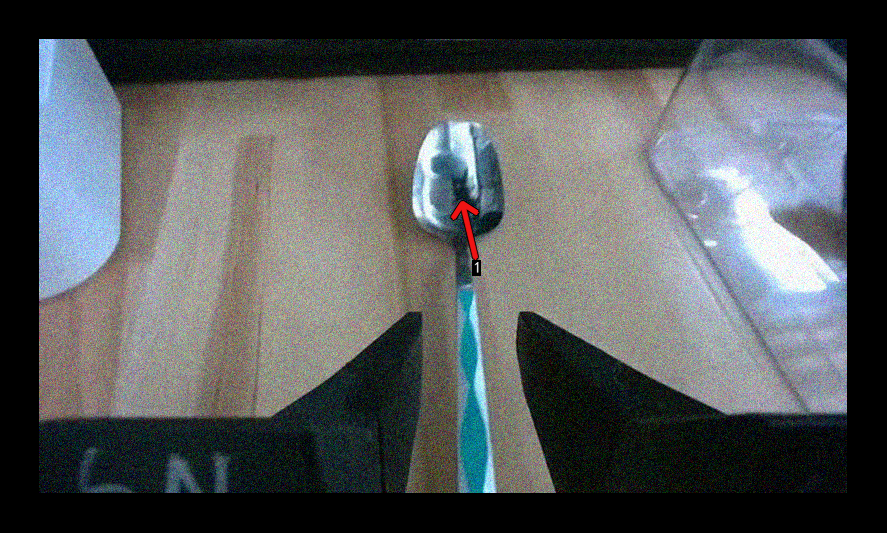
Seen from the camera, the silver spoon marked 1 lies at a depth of 168 millimetres.
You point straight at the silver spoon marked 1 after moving 2 millimetres to the left and 19 millimetres up.
